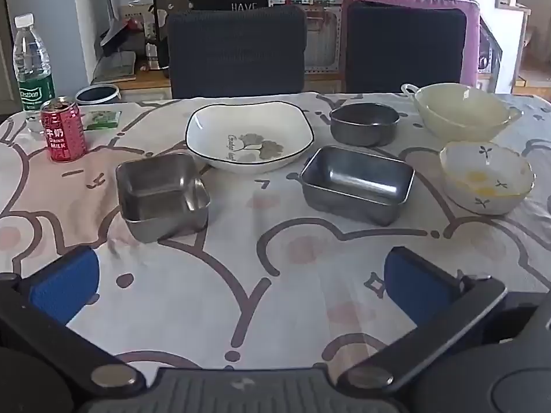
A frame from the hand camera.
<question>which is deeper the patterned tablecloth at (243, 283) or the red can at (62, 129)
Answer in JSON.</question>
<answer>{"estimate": "red can"}</answer>
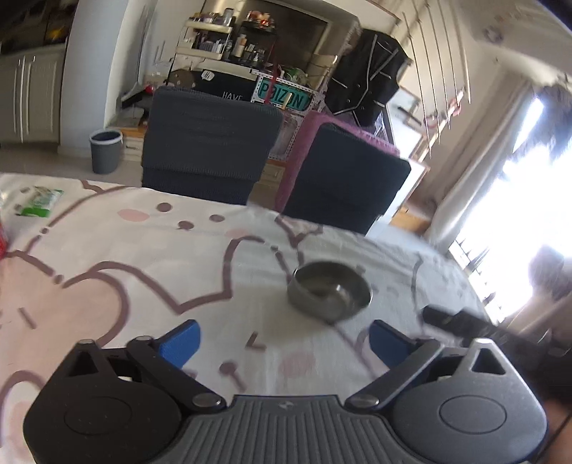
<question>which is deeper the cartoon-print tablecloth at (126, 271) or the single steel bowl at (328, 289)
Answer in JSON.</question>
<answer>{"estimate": "single steel bowl"}</answer>
